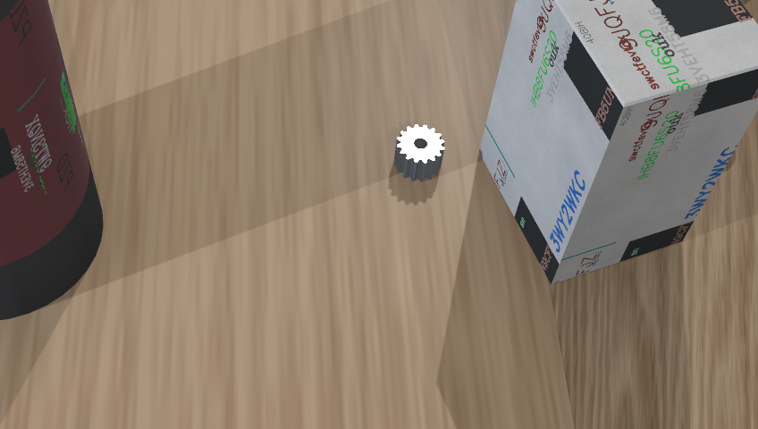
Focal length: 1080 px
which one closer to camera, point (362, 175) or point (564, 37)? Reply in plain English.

Point (564, 37), by the look of it.

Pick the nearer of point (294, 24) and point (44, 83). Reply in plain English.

It looks like point (44, 83) is nearer.

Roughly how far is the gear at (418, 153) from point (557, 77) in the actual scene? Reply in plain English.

My estimate is 9.6 cm.

